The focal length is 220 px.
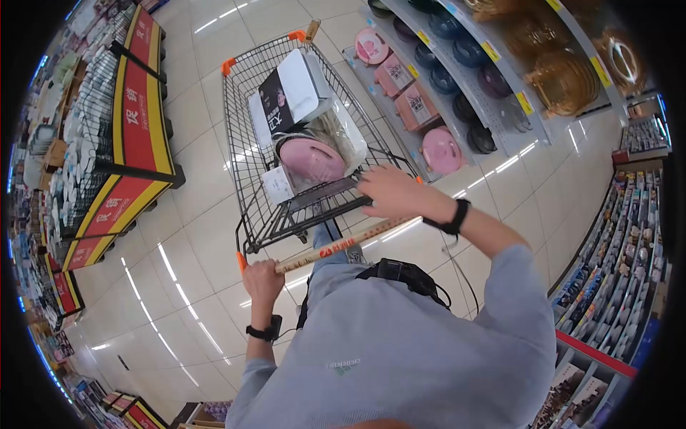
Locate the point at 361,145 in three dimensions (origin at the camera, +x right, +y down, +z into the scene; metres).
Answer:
(0.066, -0.225, 0.765)

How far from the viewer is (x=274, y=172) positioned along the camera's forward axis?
0.90 meters

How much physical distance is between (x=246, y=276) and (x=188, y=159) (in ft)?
5.04

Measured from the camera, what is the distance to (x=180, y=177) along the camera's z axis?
1.39 meters

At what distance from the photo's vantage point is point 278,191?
2.954 feet

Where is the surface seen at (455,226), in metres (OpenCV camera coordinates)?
(0.187, 0.031, 0.330)

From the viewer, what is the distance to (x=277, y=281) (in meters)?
0.48

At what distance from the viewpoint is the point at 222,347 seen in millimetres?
8104

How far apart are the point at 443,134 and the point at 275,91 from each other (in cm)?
95.8

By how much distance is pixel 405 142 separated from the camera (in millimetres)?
1437

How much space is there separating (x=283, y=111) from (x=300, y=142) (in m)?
0.15

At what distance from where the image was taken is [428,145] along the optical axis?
51.02 inches

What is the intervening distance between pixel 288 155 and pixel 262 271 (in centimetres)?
59.8

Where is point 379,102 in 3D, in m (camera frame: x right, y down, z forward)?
(0.257, -0.753, 1.420)

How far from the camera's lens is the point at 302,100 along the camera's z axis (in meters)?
0.72

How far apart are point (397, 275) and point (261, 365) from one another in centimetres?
37.9

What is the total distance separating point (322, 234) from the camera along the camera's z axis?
1046 millimetres

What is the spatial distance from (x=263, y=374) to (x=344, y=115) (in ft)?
2.69
